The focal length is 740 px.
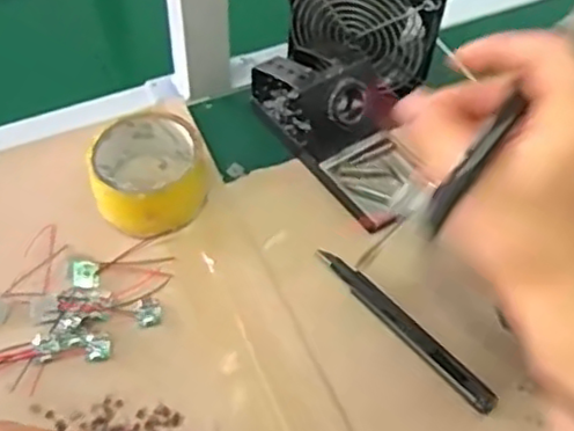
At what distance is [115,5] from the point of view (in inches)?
39.83

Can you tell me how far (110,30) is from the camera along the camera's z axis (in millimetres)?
1035

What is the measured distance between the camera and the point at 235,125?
669mm

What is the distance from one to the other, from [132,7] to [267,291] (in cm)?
63.5

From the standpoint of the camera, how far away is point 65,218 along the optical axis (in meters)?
0.549

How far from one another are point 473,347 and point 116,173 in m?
0.298

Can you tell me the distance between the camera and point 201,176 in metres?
0.555

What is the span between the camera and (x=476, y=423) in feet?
1.563

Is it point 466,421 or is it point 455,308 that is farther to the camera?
point 455,308

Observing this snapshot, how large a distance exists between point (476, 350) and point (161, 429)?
0.212 metres

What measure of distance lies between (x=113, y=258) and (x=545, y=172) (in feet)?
1.039

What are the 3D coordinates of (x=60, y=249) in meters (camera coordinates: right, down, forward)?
(-0.168, 0.026, 0.542)

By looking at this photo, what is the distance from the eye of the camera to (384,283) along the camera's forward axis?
54.1 centimetres

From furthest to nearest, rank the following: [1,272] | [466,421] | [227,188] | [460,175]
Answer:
[227,188]
[1,272]
[466,421]
[460,175]

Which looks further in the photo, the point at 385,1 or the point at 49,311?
the point at 385,1

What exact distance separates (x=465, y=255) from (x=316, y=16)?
31.7 centimetres

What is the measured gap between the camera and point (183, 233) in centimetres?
56.2

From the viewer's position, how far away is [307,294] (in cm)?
53.4

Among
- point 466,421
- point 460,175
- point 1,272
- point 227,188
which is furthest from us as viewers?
point 227,188

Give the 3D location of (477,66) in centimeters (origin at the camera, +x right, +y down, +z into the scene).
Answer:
(9.9, -7.8, 39.6)

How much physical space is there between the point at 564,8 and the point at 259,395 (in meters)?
0.512

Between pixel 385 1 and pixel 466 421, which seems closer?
pixel 466 421

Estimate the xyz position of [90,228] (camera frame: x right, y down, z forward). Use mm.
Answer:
(-148, 10, 549)
